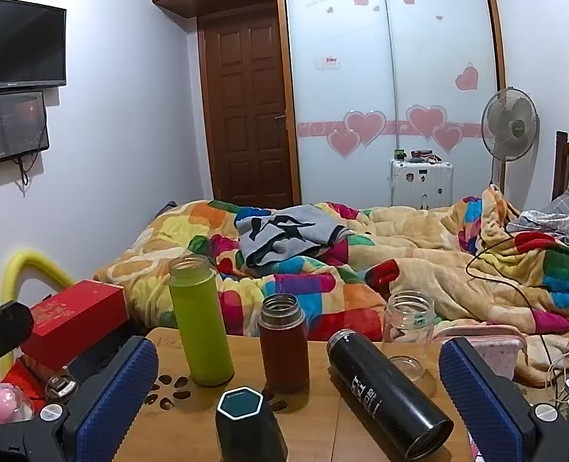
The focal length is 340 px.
How big is the depth gap between the spot at (448,133) and the spot at (247,218)? ~0.94 metres
Tell me: the spot at (299,175) or the spot at (539,168), which is nearer the camera? the spot at (539,168)
Which is the more distant of the spot at (501,92) and the spot at (240,101)? the spot at (240,101)
Distance of the spot at (75,139) from the lens? ~1.53 metres
